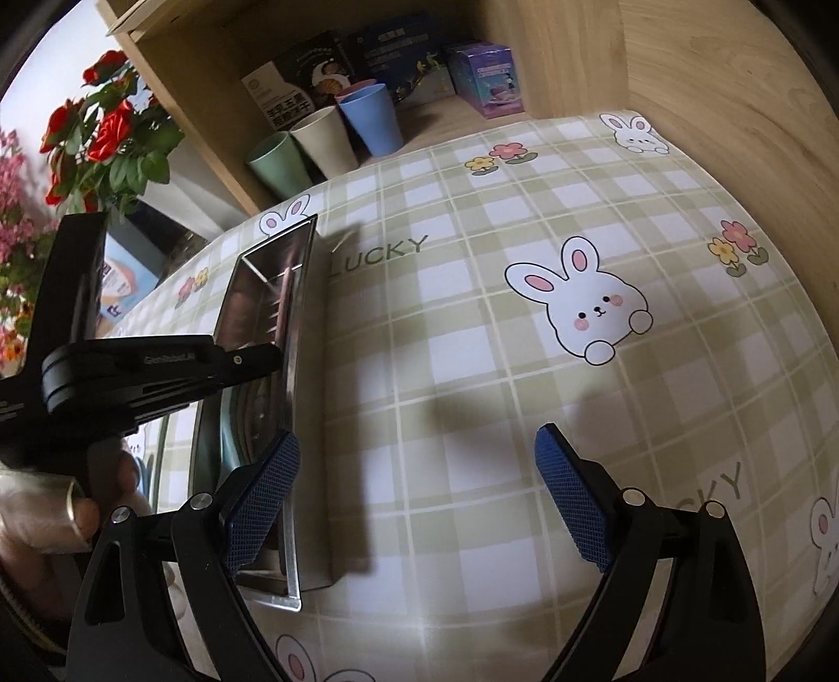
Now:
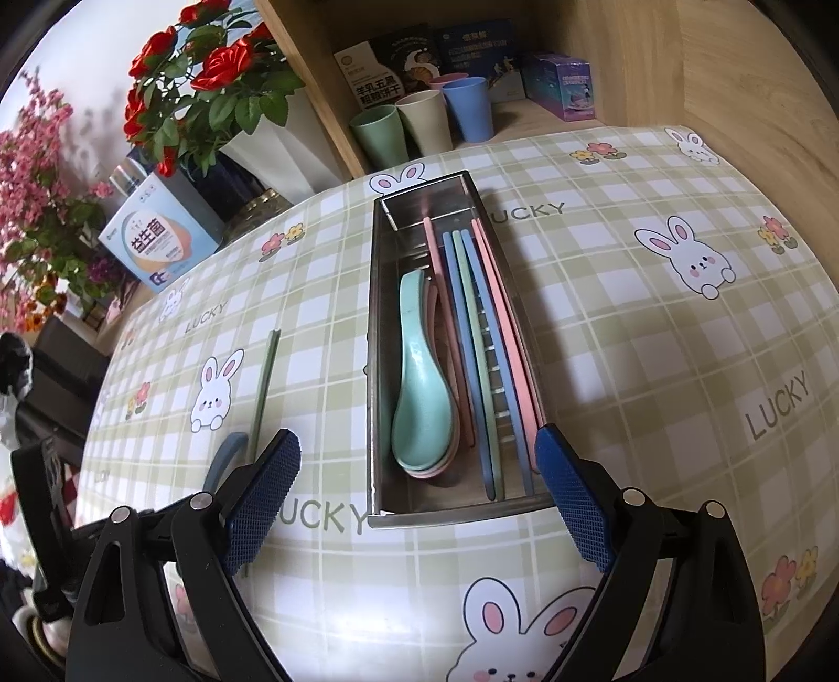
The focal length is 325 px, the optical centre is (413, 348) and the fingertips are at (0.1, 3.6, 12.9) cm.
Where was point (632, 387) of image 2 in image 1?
[426, 497]
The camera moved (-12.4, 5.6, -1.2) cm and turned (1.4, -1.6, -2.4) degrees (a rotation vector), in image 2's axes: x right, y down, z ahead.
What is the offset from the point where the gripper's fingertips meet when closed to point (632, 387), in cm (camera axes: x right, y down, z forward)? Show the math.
Same point in image 1: (426, 497)
Lens distortion: too large to triangulate
Depth: about 16.4 cm
Right of the camera: about 13.3 cm
Down from the camera: about 2.4 cm
Offset = (right, down, depth) - fingertips = (13.3, 2.4, 16.4) - (0.1, 3.6, 12.9) = (13.2, -1.2, 3.5) cm
Would closing now pinch that exact spot? no
